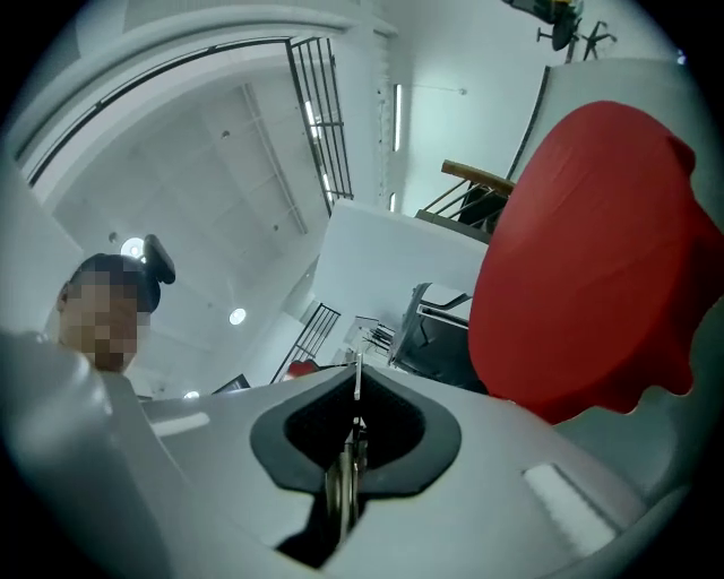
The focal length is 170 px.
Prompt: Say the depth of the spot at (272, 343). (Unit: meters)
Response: about 5.235 meters

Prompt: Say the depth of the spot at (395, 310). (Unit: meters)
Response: about 2.653 meters

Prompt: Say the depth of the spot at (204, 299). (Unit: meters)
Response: about 3.966 meters

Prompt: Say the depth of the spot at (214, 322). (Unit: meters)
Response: about 4.395 meters

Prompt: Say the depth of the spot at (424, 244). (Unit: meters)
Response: about 1.393 meters

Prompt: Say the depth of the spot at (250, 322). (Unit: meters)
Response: about 5.303 meters

